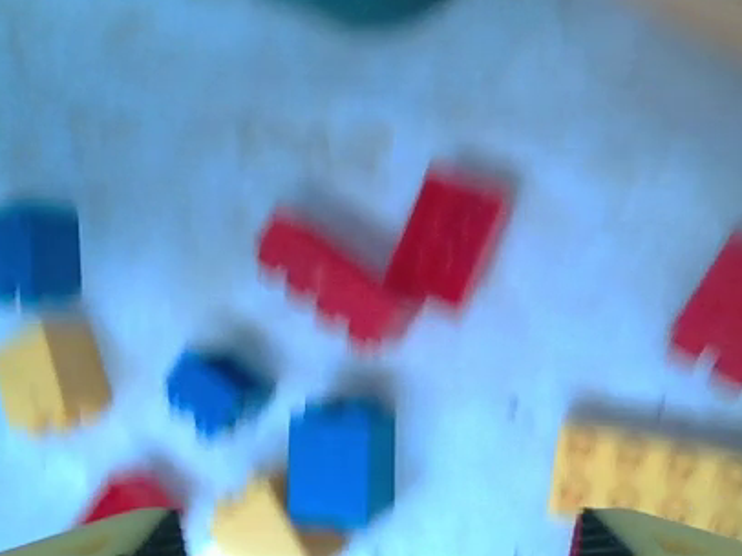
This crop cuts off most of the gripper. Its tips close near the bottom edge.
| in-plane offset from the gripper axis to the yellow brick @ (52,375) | left by 0.139 m, then down by 0.100 m |
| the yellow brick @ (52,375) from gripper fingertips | 0.255 m |
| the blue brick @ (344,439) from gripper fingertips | 0.169 m |
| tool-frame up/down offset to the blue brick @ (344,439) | down by 0.095 m |
